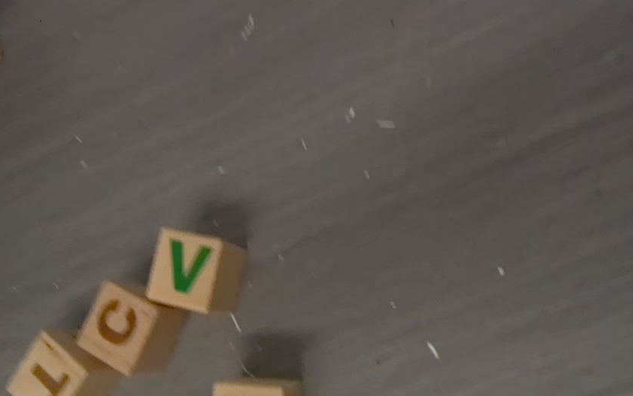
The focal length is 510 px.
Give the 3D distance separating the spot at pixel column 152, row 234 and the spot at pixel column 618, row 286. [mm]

211 millimeters.

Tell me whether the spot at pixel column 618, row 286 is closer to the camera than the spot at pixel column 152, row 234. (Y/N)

Y.

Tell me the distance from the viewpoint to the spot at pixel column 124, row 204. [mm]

266 millimeters.

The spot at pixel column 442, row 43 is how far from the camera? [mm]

238 millimeters.

